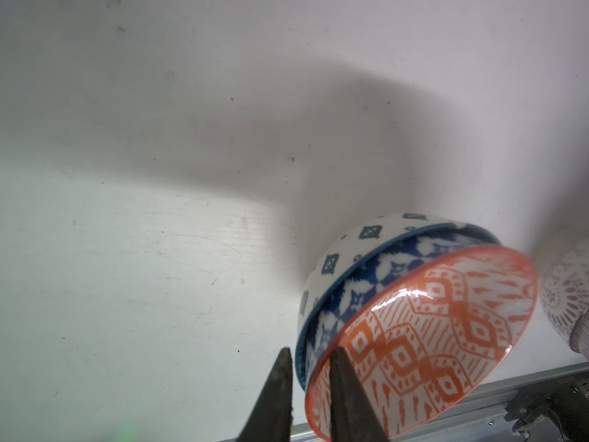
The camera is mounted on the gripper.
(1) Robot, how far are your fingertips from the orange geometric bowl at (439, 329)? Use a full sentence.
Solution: The separation between the fingertips and the orange geometric bowl at (439, 329) measures 99 millimeters.
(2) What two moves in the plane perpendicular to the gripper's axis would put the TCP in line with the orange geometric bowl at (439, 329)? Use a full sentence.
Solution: The alignment correction needed for the orange geometric bowl at (439, 329) in the tool frame is 78 millimeters right and 39 millimeters down.
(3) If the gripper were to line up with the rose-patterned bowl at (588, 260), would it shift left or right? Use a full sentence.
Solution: To bring the tool in line with the rose-patterned bowl at (588, 260), nudge it right.
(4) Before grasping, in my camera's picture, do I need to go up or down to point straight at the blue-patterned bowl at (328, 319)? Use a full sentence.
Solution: From the wrist cam's viewpoint, getting the tool on the blue-patterned bowl at (328, 319) means going up.
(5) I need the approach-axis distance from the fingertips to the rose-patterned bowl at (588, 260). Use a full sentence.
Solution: Projected onto the approach axis, the distance from the fingertips to the rose-patterned bowl at (588, 260) comes to 82 millimeters.
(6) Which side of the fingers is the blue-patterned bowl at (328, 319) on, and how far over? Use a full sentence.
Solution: For the fingers to line up with the blue-patterned bowl at (328, 319), the hand should shift 6 millimeters right.
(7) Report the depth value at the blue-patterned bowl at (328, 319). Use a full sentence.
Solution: The distance from the camera to the blue-patterned bowl at (328, 319) is 92 millimeters.
